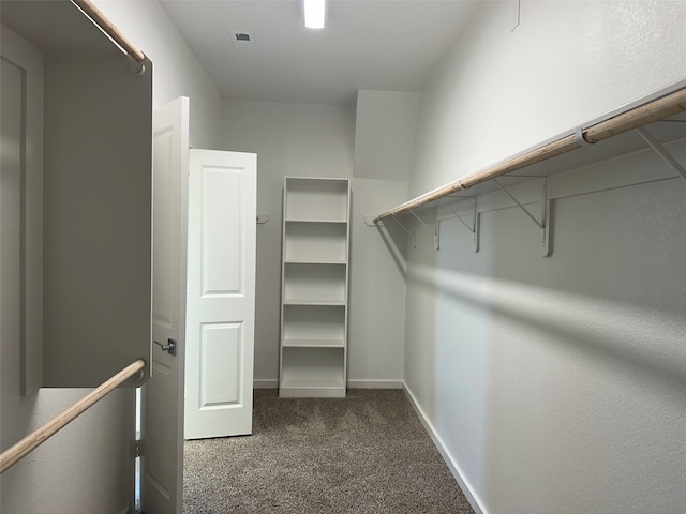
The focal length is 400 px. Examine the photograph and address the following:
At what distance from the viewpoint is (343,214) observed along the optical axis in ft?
12.8

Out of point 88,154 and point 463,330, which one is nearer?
point 88,154

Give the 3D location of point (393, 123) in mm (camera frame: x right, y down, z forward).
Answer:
(458, -1201, 3607)

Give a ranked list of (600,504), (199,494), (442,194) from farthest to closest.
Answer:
(199,494) → (442,194) → (600,504)

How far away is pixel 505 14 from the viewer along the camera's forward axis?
1904mm

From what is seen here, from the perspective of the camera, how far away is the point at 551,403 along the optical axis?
1.44 meters

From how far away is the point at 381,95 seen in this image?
351cm

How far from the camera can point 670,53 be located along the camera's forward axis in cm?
99

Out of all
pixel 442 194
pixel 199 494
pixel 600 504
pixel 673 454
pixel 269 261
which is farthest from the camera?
pixel 269 261

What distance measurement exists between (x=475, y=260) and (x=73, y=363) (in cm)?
181

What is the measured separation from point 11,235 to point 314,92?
9.92ft

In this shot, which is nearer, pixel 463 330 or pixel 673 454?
pixel 673 454

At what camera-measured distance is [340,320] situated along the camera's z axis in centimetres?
392

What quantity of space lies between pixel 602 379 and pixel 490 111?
141 centimetres

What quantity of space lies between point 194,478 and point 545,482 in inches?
73.9

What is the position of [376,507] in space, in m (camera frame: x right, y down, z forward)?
(0.18, 1.31, 2.10)

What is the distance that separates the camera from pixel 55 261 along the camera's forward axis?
3.27 ft

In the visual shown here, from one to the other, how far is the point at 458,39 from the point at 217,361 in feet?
8.79

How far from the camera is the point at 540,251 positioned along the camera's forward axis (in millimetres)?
1527

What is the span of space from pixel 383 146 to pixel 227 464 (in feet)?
9.29

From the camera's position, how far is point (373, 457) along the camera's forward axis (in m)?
2.58

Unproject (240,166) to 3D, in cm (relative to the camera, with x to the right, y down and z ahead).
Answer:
(-72, -64, 282)

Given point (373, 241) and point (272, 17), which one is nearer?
point (272, 17)
